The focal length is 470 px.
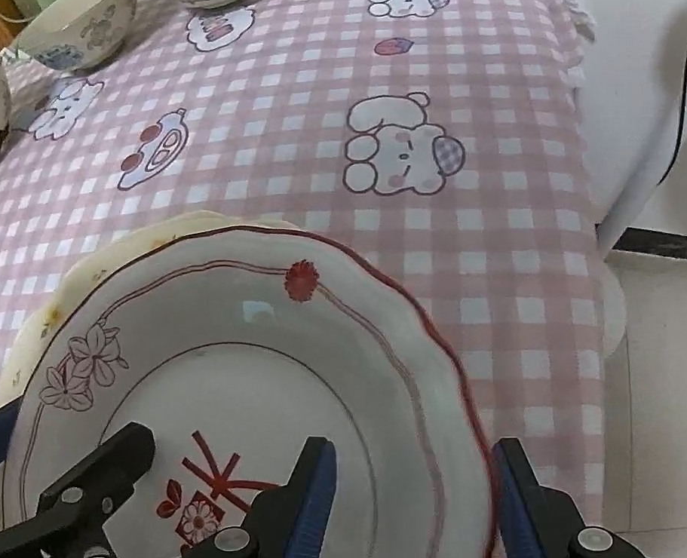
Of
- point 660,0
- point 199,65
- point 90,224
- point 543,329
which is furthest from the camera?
point 660,0

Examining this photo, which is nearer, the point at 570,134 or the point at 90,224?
the point at 570,134

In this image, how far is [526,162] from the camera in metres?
0.223

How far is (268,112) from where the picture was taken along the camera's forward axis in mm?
273

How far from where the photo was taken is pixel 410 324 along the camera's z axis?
0.367ft

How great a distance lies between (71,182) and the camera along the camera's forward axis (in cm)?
28.7

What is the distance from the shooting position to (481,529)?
8.5cm

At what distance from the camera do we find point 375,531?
0.103m

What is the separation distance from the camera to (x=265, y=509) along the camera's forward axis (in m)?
0.086

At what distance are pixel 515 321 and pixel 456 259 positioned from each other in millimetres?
39

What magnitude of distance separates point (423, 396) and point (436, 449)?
0.042ft

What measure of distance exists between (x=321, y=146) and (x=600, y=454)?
0.674 feet

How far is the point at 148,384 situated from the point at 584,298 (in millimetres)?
178

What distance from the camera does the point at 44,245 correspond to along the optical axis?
0.264 metres

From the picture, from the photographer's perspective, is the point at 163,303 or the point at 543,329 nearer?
the point at 163,303

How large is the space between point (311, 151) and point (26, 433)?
0.639 feet

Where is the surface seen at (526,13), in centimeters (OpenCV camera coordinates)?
(12.8, -20.6, 29.2)

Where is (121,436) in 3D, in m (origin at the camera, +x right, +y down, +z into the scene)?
(-0.072, 0.047, 0.130)

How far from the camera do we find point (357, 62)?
28.5 centimetres

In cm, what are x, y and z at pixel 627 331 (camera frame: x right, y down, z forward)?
(61.5, 10.2, 87.2)

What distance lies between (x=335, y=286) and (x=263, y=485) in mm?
61

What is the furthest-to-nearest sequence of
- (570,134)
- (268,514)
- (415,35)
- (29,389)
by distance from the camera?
(415,35) > (570,134) > (29,389) > (268,514)

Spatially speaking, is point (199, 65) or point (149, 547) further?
point (199, 65)
